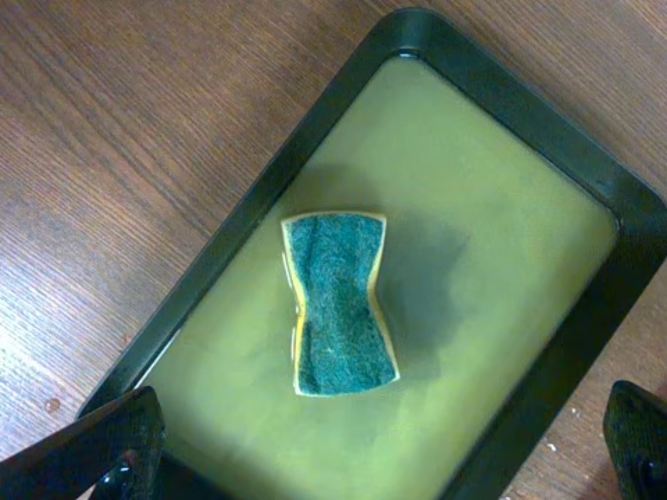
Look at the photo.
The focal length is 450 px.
Does the sponge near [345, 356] appear on the left or right relative to the tool tip? Left
What is the forward (approach-axis) distance from the jaw tips to the sponge? No need to be exact. 106 mm
